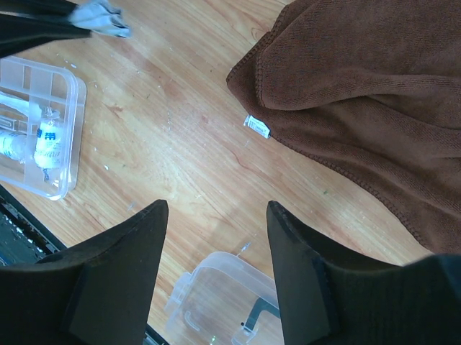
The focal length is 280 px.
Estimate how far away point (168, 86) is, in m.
0.30
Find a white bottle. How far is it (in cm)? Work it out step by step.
Pixel: (11, 140)
Opposite edges: (11, 158), (13, 132)
Apparent size = sqrt((13 - 11)**2 + (158 - 132)**2) = 26 px
Real size ~ 3.3 cm
Depth = focal length * real size / apparent size = 280 * 3.3 / 26 = 35.5 cm
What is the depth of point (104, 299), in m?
0.08
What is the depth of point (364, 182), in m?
0.26
